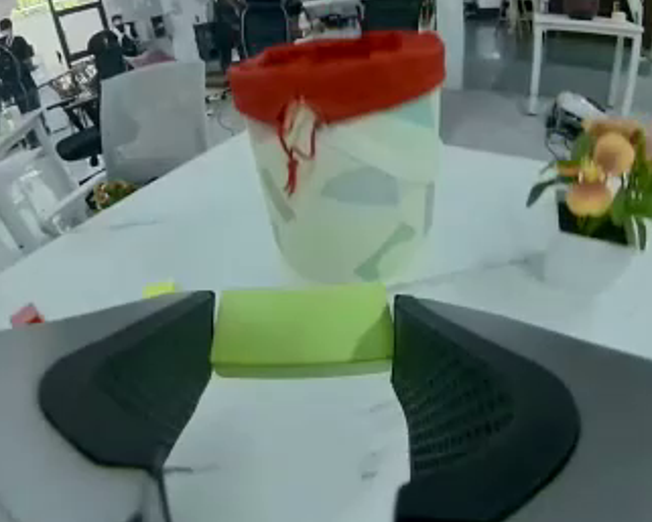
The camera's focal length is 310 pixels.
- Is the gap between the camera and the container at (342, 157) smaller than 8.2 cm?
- Nope.
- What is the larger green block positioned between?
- The two black gripper fingers
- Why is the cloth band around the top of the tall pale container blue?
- The band around the top of the container is red, not blue.
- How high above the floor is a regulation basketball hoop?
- About 3.05 metres (10 feet)
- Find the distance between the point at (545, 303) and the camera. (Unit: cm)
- 24.8 cm.
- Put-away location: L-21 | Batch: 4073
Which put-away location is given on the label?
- The put-away location is L-21.
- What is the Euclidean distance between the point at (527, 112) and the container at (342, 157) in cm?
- 274.0 cm.
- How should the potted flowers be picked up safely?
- Grip the pot and keep it upright
